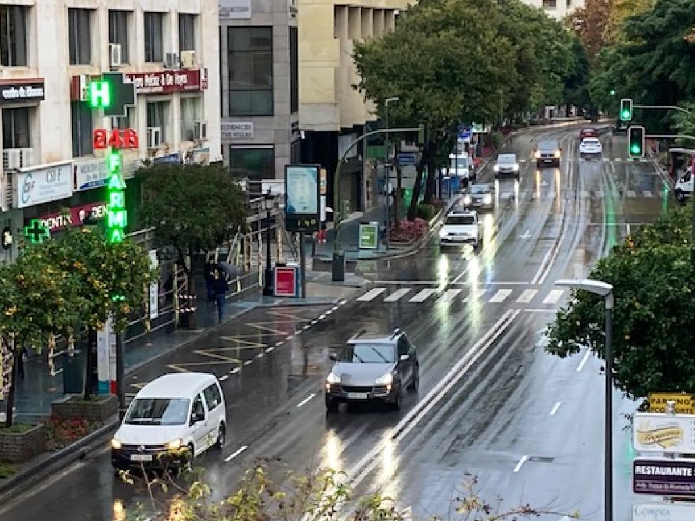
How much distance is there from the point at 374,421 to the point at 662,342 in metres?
11.1

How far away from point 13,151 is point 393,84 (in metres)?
36.4

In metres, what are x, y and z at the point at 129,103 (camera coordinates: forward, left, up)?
(39.82, 5.59, 4.04)

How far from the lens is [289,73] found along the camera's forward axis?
77.9m

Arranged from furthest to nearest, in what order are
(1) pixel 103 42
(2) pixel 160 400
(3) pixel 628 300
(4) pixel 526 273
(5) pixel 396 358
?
(4) pixel 526 273 → (1) pixel 103 42 → (5) pixel 396 358 → (2) pixel 160 400 → (3) pixel 628 300

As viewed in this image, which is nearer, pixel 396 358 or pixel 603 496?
pixel 603 496

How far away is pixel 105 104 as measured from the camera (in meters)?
37.2

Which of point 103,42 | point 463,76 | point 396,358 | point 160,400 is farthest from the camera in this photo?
point 463,76

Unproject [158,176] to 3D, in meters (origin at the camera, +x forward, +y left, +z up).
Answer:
(50.23, 6.11, 2.73)

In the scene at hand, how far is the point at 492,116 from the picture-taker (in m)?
77.9

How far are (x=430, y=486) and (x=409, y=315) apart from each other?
23134 millimetres

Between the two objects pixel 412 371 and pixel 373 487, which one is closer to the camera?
pixel 373 487

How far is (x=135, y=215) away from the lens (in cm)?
5156

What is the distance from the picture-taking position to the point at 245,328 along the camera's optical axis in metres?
50.8

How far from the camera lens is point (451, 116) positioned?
247ft

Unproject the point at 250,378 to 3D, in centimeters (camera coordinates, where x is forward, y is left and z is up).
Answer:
(4177, 260, -318)

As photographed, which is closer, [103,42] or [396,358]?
[396,358]

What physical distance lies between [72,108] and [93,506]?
2077 cm

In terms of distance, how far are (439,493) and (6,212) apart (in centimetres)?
1826

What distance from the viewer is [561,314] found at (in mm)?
27766

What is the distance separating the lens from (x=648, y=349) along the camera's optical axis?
85.9ft

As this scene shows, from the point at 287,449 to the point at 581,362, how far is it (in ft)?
44.0

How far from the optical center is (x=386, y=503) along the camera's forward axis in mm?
27191
